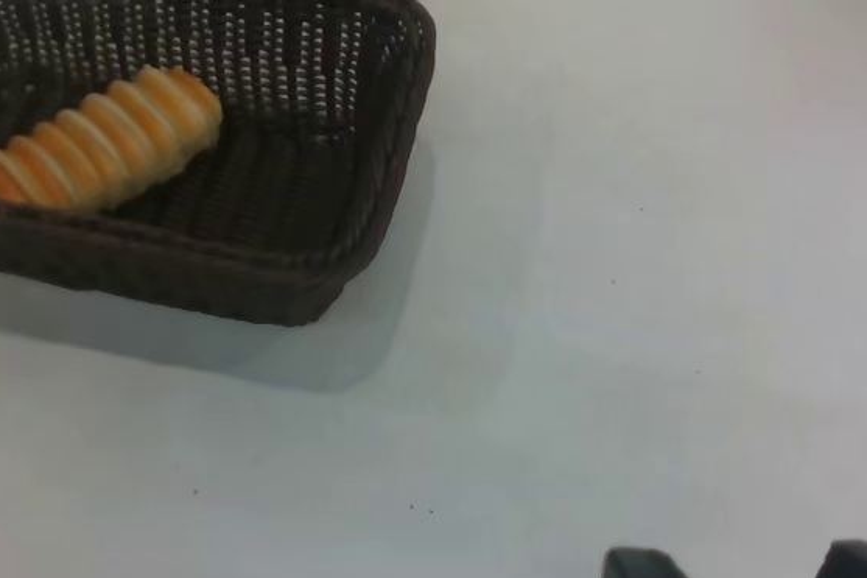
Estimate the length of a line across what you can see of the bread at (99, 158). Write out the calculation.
Real size: about 5.3 cm
Edge pixels: (73, 110), (123, 201)
Size in pixels = sqrt((123 - 73)^2 + (201 - 110)^2) = 104 px
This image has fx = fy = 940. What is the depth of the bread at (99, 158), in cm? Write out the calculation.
Depth = focal length * real size / size in pixels = 940 * 5.3 / 104 = 47.9 cm
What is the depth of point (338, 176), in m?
0.560
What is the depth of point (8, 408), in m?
0.488
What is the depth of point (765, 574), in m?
0.444
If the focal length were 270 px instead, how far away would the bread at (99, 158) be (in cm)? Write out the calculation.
Depth = focal length * real size / size in pixels = 270 * 5.3 / 104 = 13.8 cm
